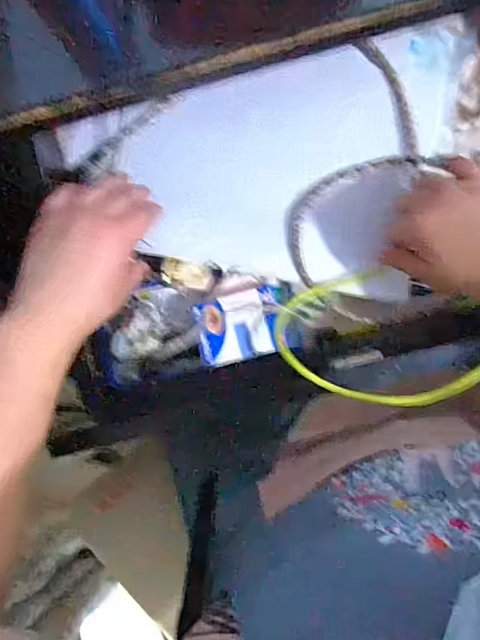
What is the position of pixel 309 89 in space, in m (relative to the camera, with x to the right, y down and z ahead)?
(0.067, -0.222, 0.465)

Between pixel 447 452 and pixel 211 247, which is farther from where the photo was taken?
pixel 211 247

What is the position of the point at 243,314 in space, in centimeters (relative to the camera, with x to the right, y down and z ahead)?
(0.3, -0.5, 42.8)

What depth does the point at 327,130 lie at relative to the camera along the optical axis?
1.554 feet

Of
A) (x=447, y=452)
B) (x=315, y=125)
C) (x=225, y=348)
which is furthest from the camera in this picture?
(x=315, y=125)

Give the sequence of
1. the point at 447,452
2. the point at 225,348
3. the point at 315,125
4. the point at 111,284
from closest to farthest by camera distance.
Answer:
the point at 447,452, the point at 111,284, the point at 225,348, the point at 315,125

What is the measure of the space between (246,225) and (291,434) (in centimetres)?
22.6

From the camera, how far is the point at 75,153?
47.7 centimetres

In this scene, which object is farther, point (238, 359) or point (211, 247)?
point (211, 247)

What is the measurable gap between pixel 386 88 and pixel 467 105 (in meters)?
0.084

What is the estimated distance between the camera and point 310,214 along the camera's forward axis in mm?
455

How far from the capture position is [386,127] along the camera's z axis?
1.489 ft

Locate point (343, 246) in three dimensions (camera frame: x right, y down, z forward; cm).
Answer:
(9.7, -6.8, 44.9)

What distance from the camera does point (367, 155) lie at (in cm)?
46.7

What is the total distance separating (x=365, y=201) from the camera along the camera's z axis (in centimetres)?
45.3

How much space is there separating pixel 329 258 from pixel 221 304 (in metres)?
0.110

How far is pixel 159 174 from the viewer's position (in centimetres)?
49.3

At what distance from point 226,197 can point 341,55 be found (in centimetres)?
16.9

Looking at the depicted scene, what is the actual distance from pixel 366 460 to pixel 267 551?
0.341ft

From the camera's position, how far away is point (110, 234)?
349mm

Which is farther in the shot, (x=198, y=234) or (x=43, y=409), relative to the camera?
(x=198, y=234)

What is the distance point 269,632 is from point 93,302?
0.242 metres

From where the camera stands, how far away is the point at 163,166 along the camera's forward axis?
1.612 feet
